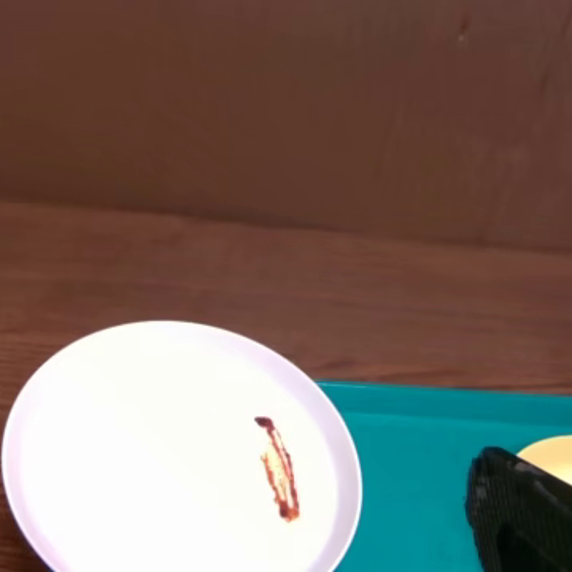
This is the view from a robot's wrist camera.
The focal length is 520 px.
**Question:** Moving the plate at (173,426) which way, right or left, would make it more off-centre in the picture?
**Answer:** left

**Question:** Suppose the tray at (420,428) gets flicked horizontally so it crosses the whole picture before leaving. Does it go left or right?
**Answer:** left

